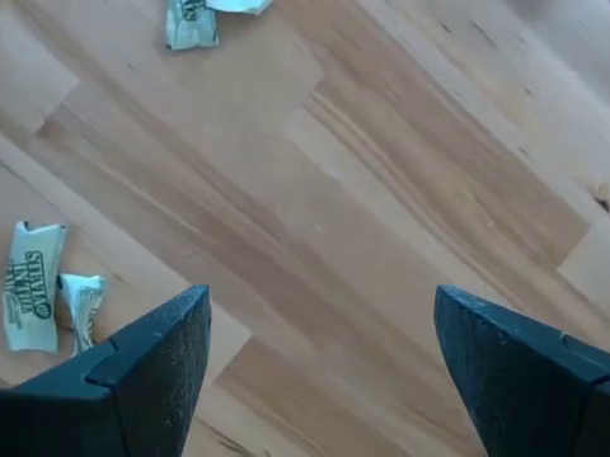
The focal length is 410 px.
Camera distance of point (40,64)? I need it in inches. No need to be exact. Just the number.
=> 7
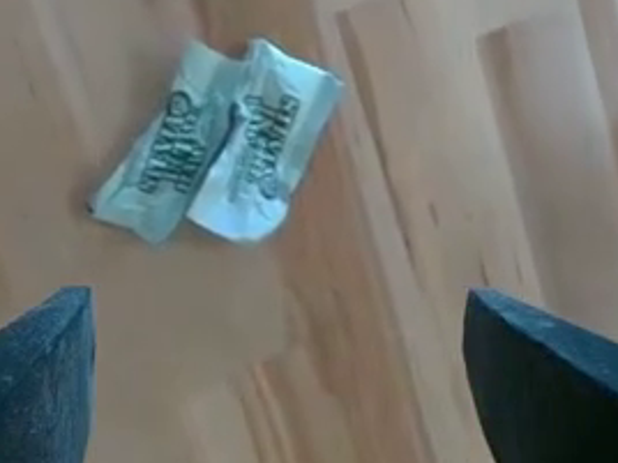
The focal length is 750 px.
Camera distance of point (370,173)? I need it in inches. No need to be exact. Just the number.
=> 10
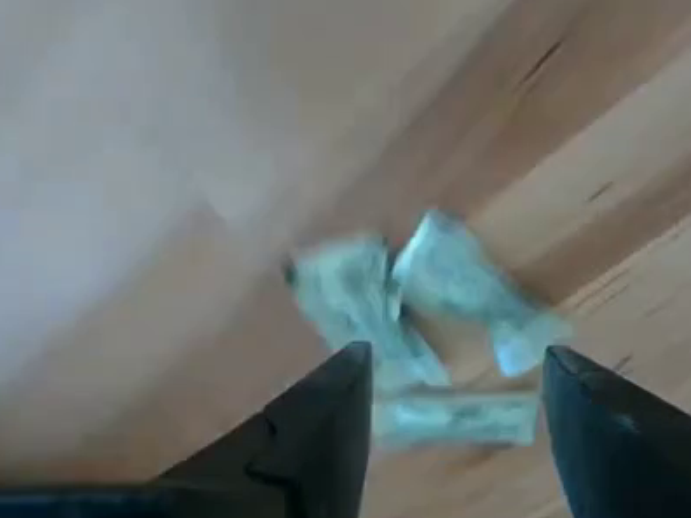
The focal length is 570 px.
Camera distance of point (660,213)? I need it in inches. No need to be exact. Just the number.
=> 6
